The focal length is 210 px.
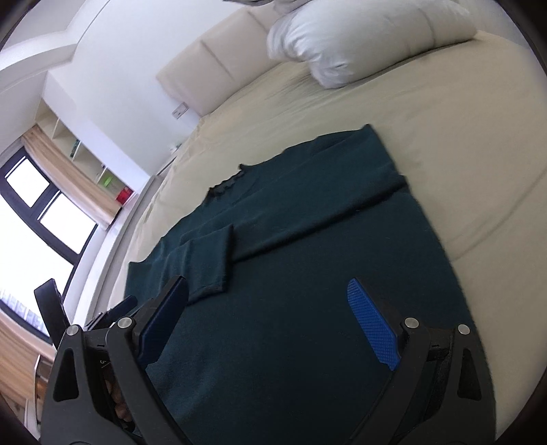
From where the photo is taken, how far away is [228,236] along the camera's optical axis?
0.287 meters

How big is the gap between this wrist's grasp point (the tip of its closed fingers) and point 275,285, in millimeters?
74

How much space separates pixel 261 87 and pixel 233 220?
40.78 inches

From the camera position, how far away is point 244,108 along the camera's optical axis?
0.858 metres

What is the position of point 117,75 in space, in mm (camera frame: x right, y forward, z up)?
(-1476, 1311, 1431)

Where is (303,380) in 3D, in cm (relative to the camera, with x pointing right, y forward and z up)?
(2.8, 12.6, -12.0)

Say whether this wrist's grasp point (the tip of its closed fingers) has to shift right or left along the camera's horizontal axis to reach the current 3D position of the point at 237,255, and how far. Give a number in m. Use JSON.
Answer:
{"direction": "left", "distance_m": 0.039}

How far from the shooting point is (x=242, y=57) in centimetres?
127.3

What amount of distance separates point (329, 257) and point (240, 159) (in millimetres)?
337

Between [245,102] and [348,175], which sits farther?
[245,102]

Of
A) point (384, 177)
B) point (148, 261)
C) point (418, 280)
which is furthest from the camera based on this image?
point (148, 261)

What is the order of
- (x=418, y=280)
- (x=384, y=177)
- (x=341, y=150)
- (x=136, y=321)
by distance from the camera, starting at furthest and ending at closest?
(x=341, y=150) > (x=384, y=177) > (x=418, y=280) > (x=136, y=321)

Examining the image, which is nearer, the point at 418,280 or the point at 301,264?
the point at 418,280

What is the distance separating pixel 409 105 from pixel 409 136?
8.6 cm

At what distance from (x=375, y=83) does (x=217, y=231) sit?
0.418m

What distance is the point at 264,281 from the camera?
209 millimetres

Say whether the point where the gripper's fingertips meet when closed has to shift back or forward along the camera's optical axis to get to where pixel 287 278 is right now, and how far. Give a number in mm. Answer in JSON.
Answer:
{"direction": "forward", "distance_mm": 67}

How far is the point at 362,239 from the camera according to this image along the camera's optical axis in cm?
17.4

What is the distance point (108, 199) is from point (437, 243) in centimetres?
273.3

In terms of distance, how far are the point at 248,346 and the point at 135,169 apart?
2.139 metres

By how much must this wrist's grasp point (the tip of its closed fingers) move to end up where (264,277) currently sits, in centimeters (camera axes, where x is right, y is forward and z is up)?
(-0.4, 8.3, -2.0)

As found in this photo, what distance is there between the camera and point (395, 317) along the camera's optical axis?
68 millimetres

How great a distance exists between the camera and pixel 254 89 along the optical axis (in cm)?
110.8

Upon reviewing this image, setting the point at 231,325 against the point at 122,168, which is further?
the point at 122,168

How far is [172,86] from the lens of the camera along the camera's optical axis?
4.741 ft

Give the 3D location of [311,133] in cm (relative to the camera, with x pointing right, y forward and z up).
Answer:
(7.6, 34.1, 15.2)

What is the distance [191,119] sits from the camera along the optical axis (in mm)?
1801
